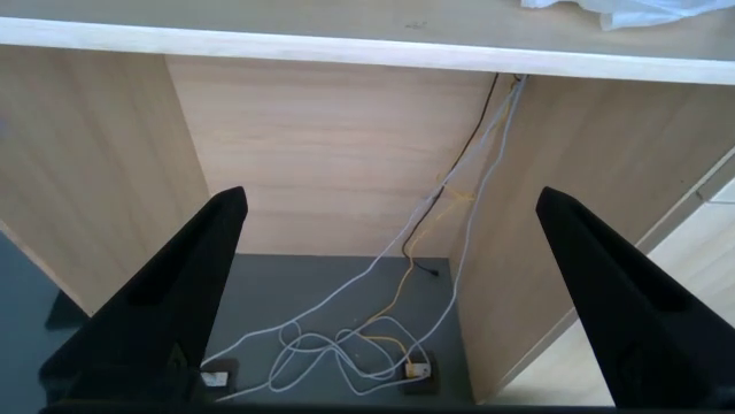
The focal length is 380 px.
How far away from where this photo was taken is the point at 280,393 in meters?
1.019

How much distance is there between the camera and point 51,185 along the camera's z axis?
1.665ft

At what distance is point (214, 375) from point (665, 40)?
1.121m

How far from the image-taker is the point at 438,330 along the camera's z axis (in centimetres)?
112.8

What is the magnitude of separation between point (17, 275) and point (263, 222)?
29.09 inches

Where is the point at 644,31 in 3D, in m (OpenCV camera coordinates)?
(0.228, -0.156, 0.307)

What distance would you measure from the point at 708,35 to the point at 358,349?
97.9 cm

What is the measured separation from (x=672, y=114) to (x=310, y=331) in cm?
95.1

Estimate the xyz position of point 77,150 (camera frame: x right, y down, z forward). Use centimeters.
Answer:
(-42.1, -10.4, 54.8)

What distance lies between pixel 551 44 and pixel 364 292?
97.2 cm

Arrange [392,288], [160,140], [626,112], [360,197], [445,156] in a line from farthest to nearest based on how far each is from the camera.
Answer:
1. [392,288]
2. [360,197]
3. [445,156]
4. [160,140]
5. [626,112]

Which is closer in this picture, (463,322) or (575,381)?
(575,381)

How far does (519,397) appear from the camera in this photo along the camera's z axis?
91.7 centimetres

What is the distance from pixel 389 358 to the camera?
1.075 meters

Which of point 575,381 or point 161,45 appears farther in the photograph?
point 575,381

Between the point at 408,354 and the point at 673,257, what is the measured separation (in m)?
0.717

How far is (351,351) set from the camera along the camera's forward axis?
107.8 centimetres

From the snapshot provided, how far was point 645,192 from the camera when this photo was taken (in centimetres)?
46.8

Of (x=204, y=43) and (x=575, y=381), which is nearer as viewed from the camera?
(x=204, y=43)

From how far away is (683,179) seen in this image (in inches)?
16.51

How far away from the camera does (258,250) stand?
123.7 centimetres

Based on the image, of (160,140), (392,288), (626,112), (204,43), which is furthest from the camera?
(392,288)

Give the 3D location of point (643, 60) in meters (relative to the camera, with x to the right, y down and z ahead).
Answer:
(0.214, -0.124, 0.289)
